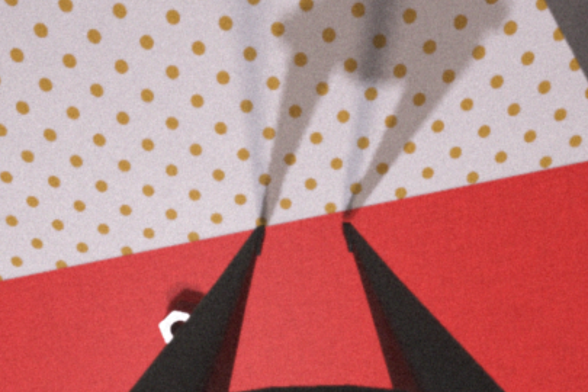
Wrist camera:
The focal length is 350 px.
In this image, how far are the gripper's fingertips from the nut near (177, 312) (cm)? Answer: 7.5
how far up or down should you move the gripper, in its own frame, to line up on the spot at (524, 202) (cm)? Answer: up: 1.1
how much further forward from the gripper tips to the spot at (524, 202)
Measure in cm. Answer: 0.7
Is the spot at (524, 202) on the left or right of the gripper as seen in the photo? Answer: right
